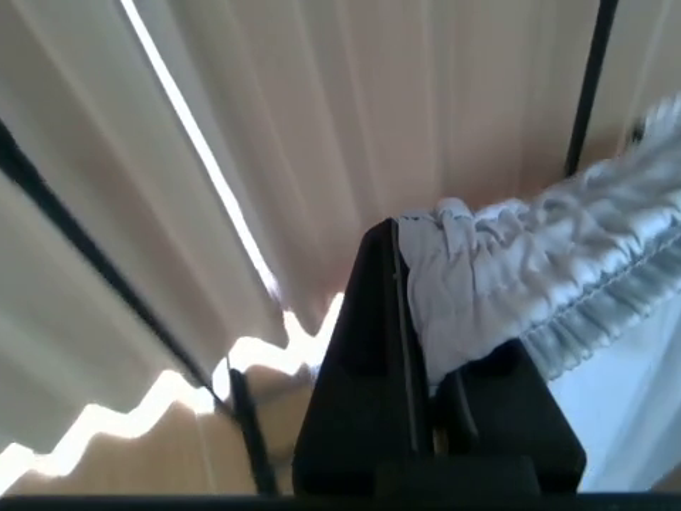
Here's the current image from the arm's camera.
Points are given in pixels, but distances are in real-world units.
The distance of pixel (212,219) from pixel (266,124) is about 0.199 meters.
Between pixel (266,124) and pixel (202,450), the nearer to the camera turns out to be pixel (266,124).
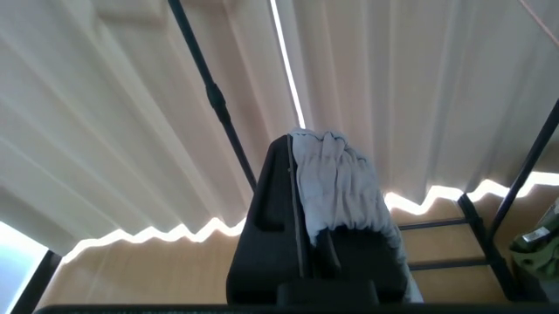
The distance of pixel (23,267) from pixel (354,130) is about 1.605 meters.
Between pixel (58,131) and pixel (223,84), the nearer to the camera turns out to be pixel (223,84).
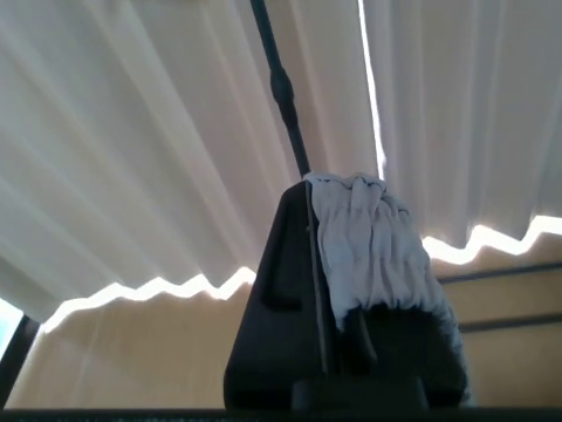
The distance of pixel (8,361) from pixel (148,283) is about 0.565 meters.
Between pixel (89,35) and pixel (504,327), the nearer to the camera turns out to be pixel (89,35).
